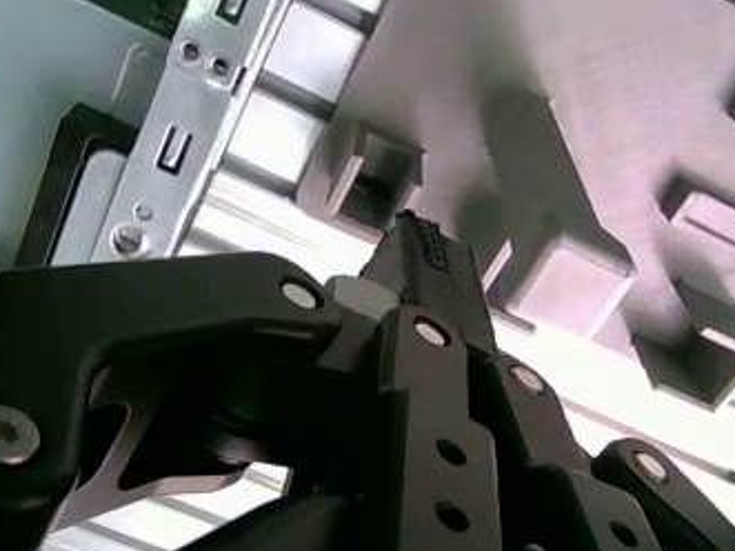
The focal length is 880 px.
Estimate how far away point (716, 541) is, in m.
0.109
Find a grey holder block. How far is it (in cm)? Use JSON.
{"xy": [702, 367], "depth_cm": 39.7}
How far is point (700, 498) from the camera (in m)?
0.118
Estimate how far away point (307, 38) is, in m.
0.353
